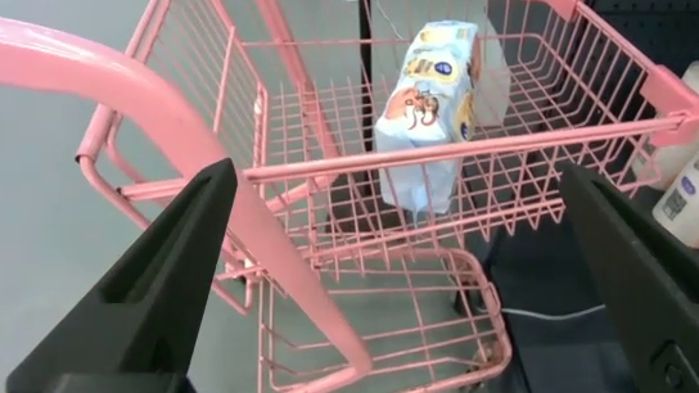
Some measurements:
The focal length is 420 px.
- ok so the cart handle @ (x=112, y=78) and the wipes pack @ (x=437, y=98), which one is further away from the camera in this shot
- the wipes pack
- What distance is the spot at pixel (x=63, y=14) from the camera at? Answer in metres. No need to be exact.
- 1.97 metres
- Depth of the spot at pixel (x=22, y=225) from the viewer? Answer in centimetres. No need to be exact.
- 119 centimetres
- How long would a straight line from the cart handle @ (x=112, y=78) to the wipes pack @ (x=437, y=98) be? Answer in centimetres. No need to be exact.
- 28 centimetres
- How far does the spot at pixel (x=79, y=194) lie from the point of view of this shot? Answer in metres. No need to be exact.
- 1.27 metres
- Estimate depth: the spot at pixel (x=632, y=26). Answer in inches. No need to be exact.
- 22 inches
